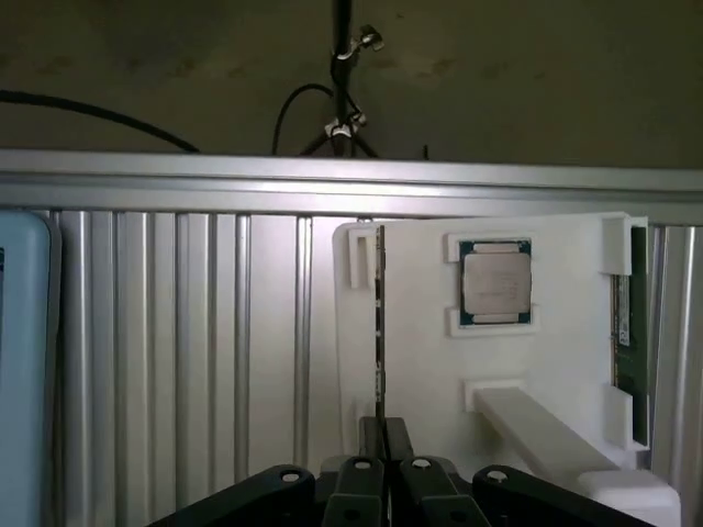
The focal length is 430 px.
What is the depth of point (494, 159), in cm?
112.7
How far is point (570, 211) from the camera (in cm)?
28.0
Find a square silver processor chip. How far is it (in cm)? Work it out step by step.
Pixel: (497, 279)
Edges: (496, 243), (496, 323)
Span in pixels = 323 - 243 = 80 px
Physical span ≈ 4.9 cm
Depth = focal length × physical span / span in pixels = 430 × 4.9 / 80 = 26.3 cm
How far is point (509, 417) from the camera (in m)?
0.228
